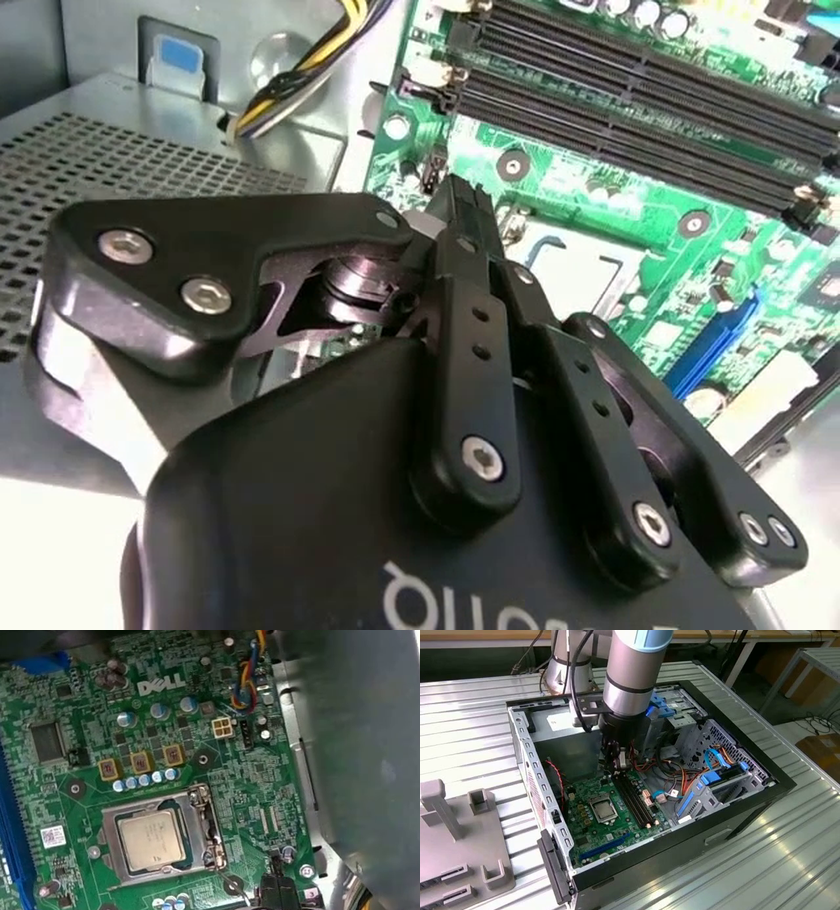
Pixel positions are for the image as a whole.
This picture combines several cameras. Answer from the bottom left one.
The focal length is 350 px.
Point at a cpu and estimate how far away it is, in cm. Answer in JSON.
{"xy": [154, 840], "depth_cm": 19.7}
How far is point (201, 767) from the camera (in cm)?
20.1
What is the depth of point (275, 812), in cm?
20.4
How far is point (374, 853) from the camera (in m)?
0.112
